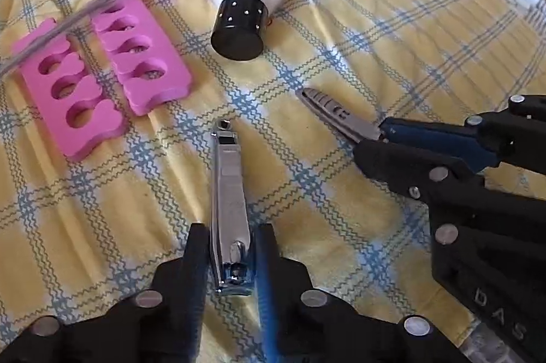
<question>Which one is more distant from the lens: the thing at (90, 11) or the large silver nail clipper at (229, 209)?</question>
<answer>The thing at (90, 11).</answer>
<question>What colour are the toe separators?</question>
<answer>Pink</answer>
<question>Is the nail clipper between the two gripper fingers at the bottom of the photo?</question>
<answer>Yes</answer>
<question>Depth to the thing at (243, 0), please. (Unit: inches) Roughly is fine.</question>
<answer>Around 6 inches.</answer>
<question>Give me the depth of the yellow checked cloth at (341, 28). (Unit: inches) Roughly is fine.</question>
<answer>Around 7 inches.</answer>
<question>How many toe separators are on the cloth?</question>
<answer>Two</answer>
